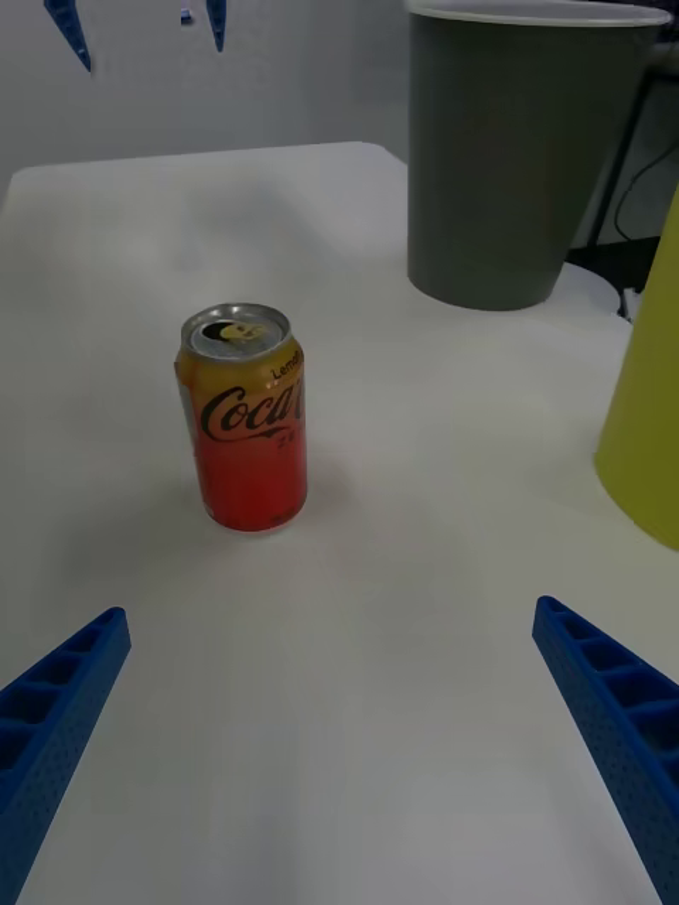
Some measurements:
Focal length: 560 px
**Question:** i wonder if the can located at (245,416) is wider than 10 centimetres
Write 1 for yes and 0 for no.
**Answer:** 0

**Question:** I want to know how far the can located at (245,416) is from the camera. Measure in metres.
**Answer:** 0.269

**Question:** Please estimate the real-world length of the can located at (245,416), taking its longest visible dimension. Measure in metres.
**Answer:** 0.129

